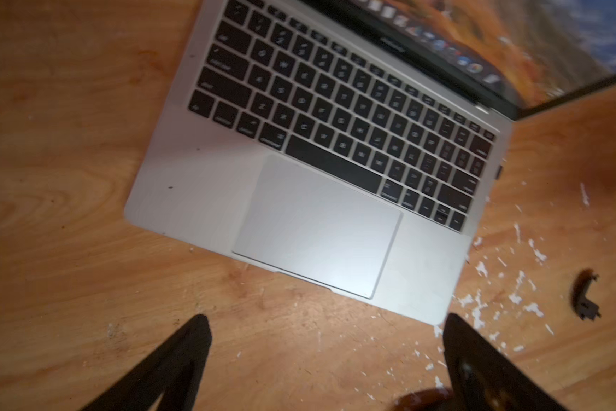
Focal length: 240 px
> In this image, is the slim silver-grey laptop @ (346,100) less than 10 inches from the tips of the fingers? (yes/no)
yes
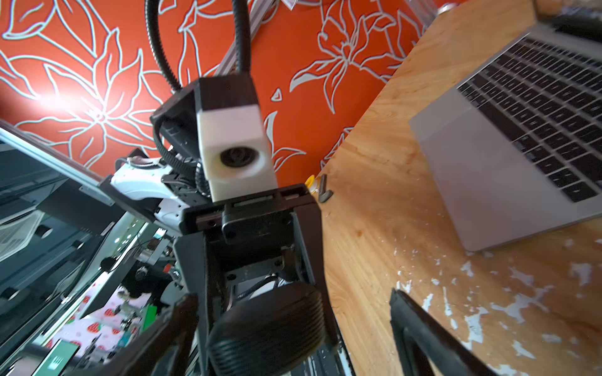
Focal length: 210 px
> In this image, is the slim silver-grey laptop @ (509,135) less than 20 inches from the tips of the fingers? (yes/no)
yes
